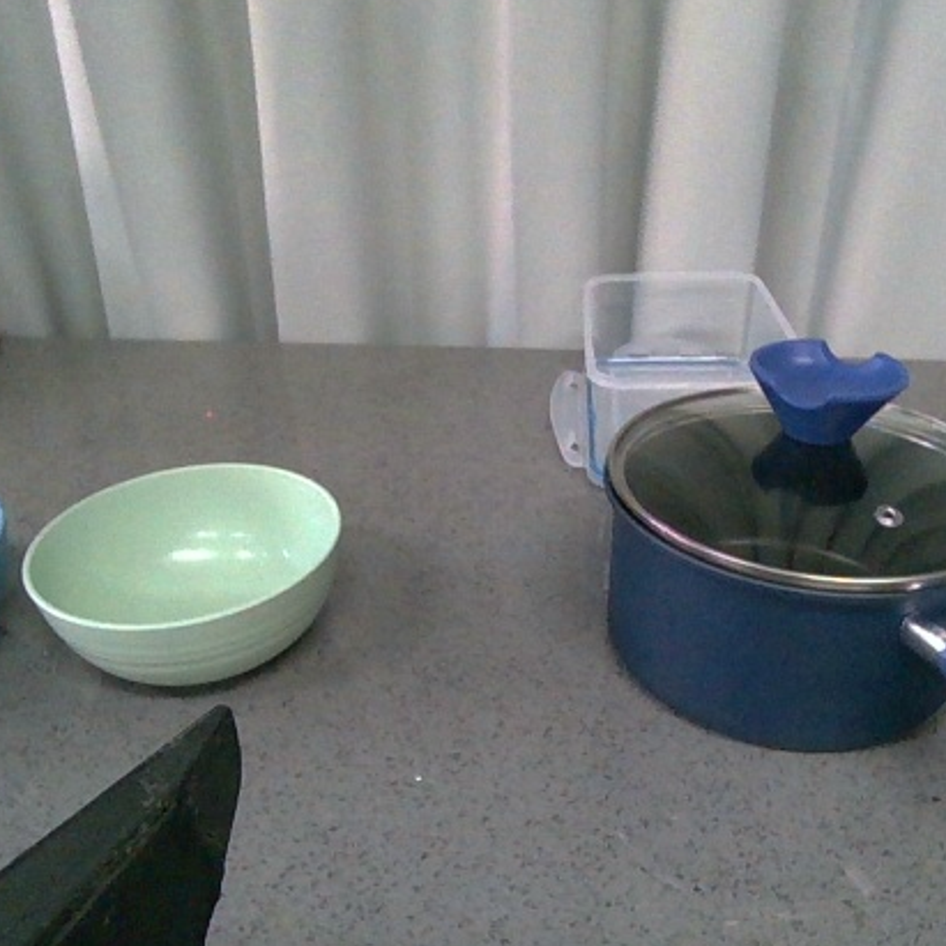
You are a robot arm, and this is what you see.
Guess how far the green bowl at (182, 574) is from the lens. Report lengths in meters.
0.459 meters.
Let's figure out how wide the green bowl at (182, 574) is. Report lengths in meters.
0.129 meters.
